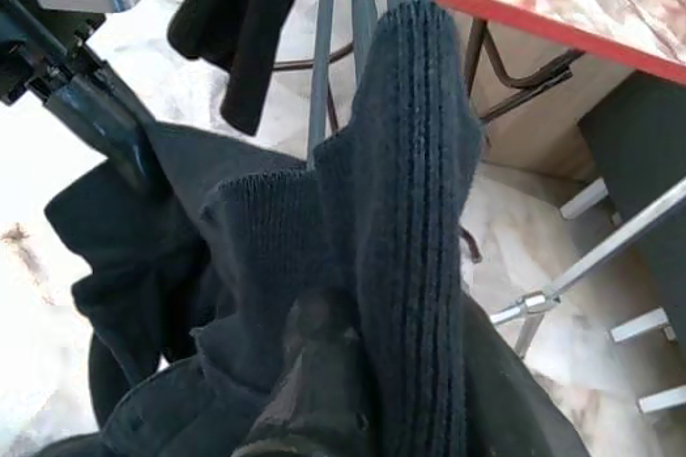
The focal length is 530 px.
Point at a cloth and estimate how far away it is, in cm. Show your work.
Location: (231, 16)
Opposite edges: (172, 21), (275, 52)
Apparent size = √((275 - 172)² + (52 - 21)²) = 108 px
Real size ≈ 14.6 cm
Distance from the camera = focal length · real size / apparent size = 530 · 14.6 / 108 = 71.6 cm
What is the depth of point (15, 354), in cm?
83.3
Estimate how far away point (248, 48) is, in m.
0.692
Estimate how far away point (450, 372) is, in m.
0.059
